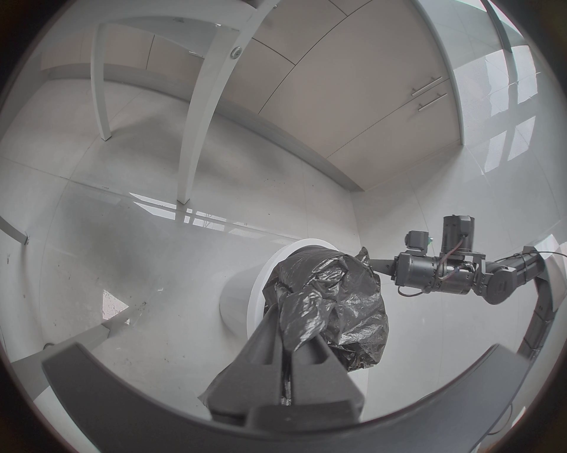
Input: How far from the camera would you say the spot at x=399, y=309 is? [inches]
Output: 23.3 inches
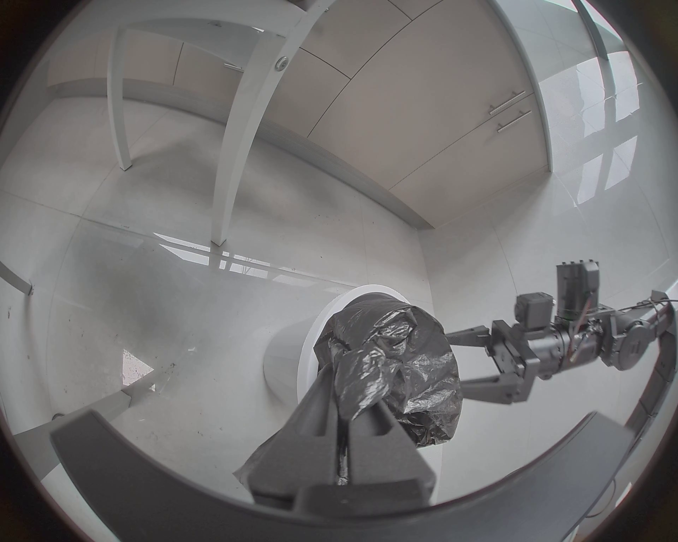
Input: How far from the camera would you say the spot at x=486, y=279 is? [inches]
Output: 26.4 inches
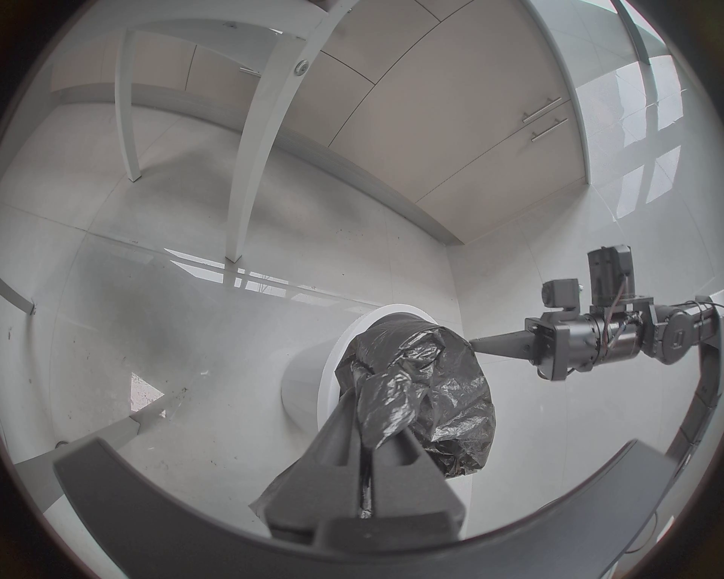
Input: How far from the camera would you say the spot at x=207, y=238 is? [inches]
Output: 13.1 inches
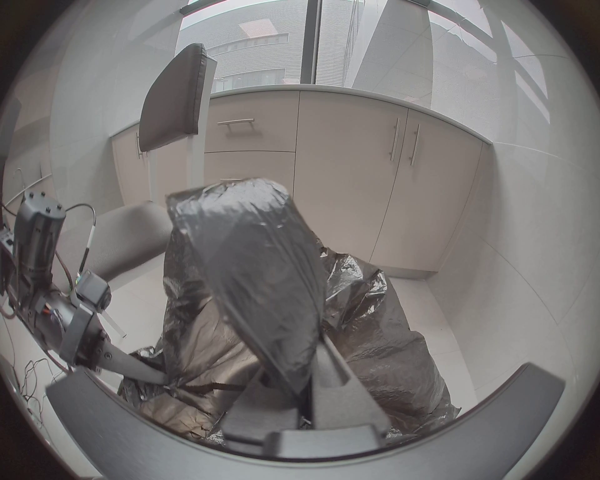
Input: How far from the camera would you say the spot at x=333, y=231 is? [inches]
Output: 26.6 inches
